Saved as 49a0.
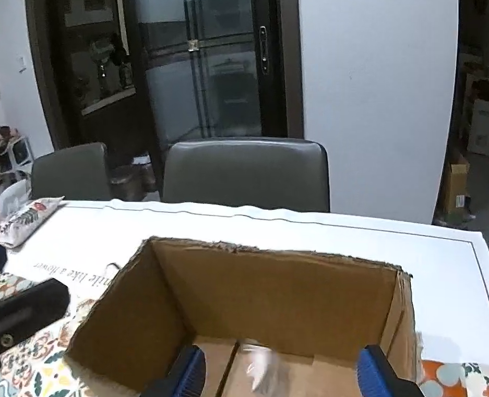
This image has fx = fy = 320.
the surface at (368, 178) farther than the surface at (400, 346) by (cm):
112
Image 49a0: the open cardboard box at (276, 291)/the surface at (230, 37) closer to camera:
open cardboard box at (276, 291)
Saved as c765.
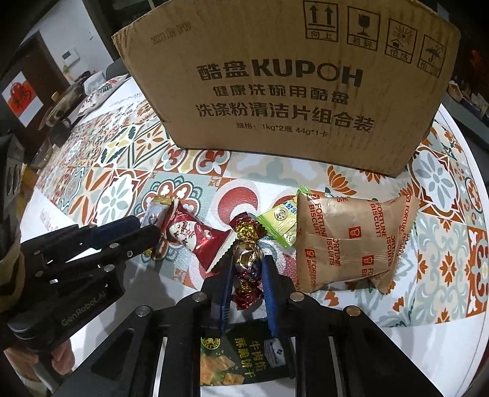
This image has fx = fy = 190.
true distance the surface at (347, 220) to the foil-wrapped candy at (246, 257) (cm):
6
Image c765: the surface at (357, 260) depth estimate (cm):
9
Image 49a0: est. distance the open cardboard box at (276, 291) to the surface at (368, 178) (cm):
115
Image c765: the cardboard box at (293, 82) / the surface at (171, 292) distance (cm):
17
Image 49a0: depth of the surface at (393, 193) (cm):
129
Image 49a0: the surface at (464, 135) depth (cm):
279
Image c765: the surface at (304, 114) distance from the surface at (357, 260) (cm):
10
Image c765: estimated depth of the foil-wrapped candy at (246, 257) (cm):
11
